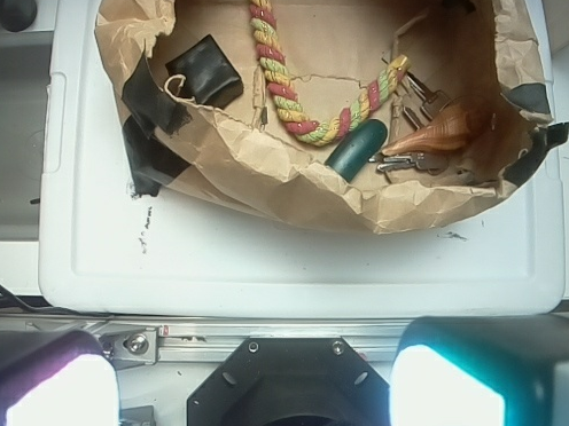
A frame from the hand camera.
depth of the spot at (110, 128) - 280 mm
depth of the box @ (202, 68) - 274 mm
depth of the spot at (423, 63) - 306 mm
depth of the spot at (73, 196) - 273 mm
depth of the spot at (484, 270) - 295 mm
